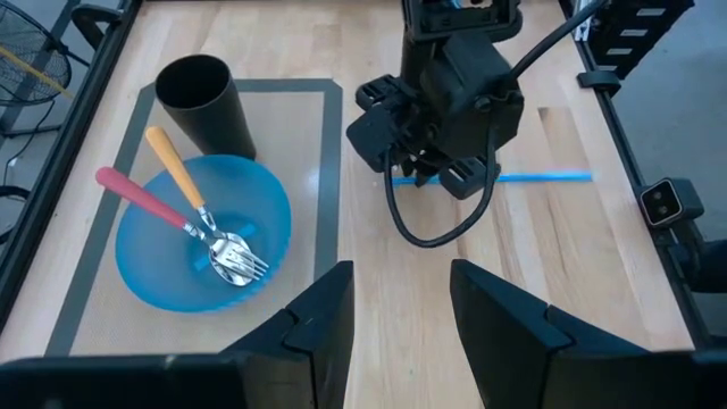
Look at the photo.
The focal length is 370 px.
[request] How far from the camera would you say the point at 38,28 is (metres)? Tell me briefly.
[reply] Roughly 1.313 m.
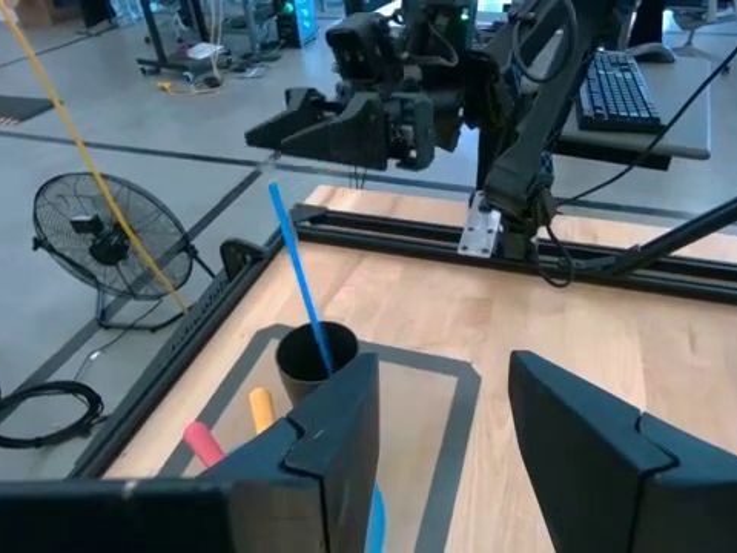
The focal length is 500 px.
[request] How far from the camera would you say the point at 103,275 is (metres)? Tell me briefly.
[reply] Roughly 1.909 m.
